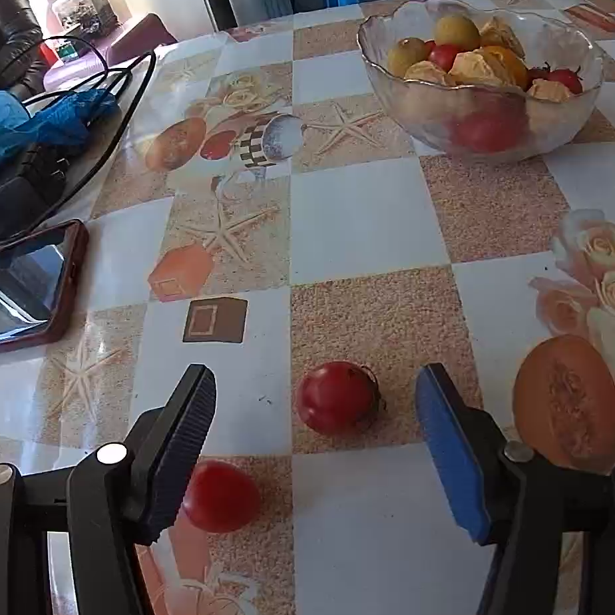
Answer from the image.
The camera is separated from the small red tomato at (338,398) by 111 millimetres.
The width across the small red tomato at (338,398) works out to 25 millimetres.
